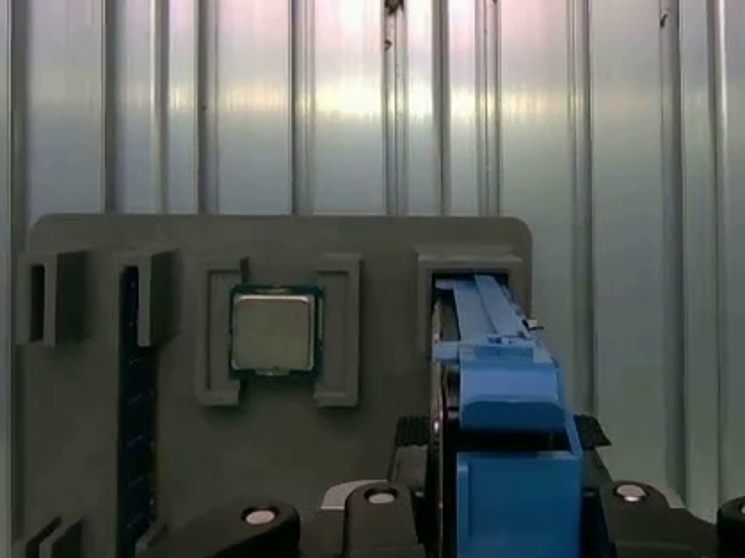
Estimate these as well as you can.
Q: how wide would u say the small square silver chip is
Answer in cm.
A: 3.3 centimeters
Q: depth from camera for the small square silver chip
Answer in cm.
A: 27.9 centimeters
